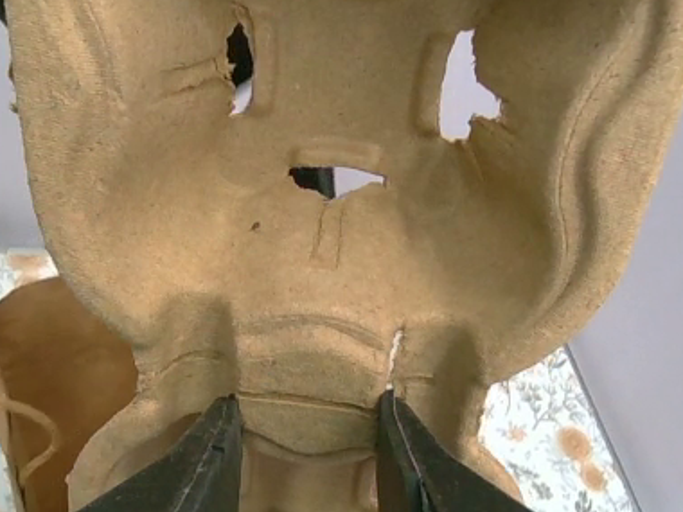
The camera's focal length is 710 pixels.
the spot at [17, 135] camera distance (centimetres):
68.0
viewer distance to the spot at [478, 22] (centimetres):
13.4
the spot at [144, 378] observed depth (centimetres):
13.9
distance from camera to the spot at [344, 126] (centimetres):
15.1
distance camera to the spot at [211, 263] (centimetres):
14.2
